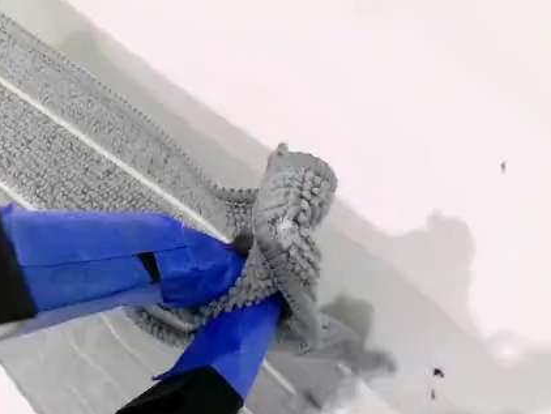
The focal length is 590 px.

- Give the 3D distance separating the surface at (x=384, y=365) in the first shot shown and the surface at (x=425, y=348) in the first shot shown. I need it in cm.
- Approx. 1.8 centimeters
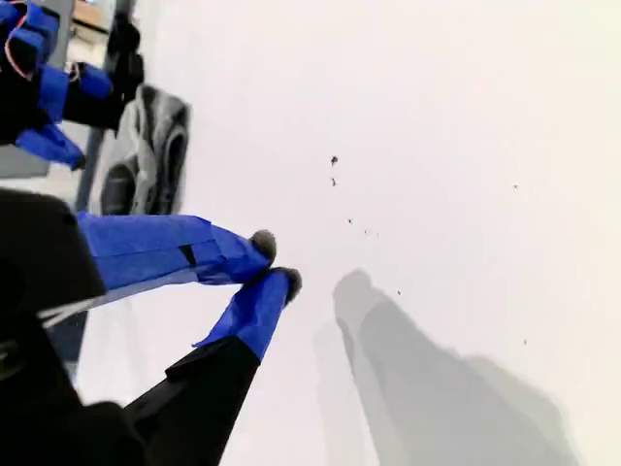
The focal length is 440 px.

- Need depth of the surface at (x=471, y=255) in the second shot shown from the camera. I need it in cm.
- Approx. 11.4 centimeters
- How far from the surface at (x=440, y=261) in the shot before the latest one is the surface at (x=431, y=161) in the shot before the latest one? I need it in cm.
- Approx. 3.4 centimeters
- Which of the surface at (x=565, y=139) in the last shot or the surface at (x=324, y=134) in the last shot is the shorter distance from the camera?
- The surface at (x=565, y=139) in the last shot
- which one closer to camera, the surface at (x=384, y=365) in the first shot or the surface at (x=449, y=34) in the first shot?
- The surface at (x=449, y=34) in the first shot
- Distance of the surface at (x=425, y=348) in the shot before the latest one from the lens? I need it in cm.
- Approx. 20.4 centimeters
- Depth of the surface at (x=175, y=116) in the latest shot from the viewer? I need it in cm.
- Approx. 35.3 centimeters
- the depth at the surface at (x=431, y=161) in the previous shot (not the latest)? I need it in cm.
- Approx. 19.0 centimeters
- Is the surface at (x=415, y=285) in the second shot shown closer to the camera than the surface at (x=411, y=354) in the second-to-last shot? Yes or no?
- Yes
